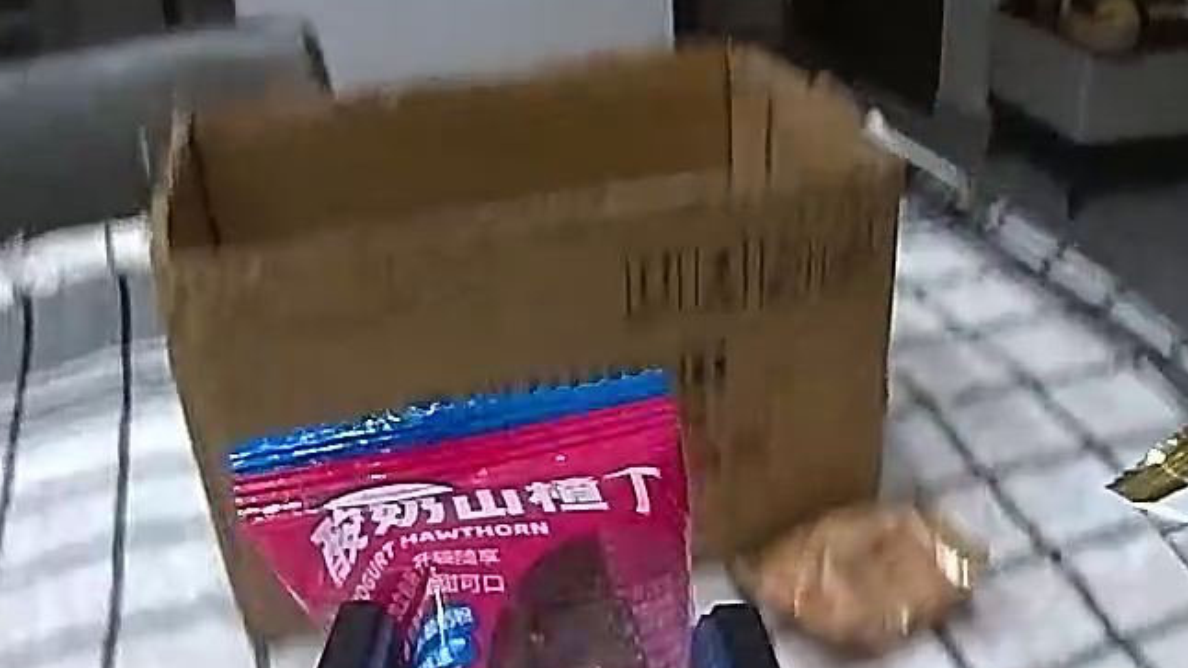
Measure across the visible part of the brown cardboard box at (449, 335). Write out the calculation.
Actual size ≈ 22.6 cm
Edge pixels: (177, 383), (892, 259)
Size in the image = √((892 − 177)² + (383 − 259)²) = 726 px
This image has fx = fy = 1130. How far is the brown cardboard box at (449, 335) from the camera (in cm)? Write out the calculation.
Depth = focal length × actual size / size in the image = 1130 × 22.6 / 726 = 35.2 cm
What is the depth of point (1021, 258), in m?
0.61
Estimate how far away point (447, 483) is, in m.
0.14
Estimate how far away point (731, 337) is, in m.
0.35
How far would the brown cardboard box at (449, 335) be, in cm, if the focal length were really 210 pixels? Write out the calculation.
Depth = focal length × actual size / size in the image = 210 × 22.6 / 726 = 6.5 cm
